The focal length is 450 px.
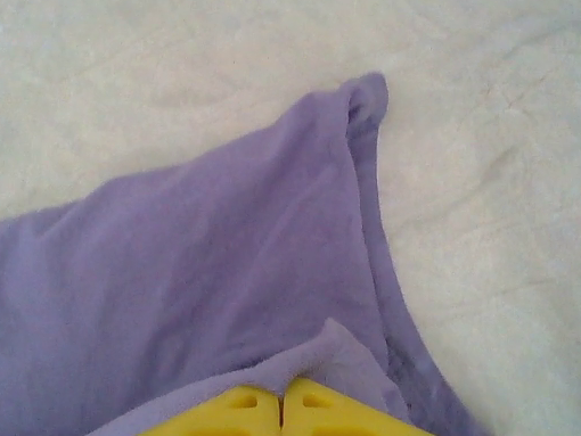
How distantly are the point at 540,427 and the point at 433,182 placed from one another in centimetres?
13.8

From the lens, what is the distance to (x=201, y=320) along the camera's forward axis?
231 millimetres

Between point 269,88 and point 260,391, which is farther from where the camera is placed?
point 269,88

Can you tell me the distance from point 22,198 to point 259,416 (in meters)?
0.24

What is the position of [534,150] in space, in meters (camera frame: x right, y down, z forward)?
(0.125, -0.034, 0.235)

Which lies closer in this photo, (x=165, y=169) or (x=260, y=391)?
(x=260, y=391)

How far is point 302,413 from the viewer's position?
74 mm

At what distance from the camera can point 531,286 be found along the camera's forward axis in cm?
23.2

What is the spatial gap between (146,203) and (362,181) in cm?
11.4

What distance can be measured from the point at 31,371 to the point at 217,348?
0.329 ft

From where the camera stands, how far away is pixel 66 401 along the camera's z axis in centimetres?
22.8

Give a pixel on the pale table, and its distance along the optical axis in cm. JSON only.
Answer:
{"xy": [507, 132], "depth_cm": 23.6}

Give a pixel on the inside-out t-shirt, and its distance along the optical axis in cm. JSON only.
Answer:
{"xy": [177, 268], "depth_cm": 23.0}

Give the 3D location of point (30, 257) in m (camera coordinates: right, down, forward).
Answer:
(-0.141, 0.021, 0.235)

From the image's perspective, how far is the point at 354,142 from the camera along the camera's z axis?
237 mm

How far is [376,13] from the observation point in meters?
0.24

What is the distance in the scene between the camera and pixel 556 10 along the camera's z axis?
9.31 inches

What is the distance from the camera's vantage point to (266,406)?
7.6 cm
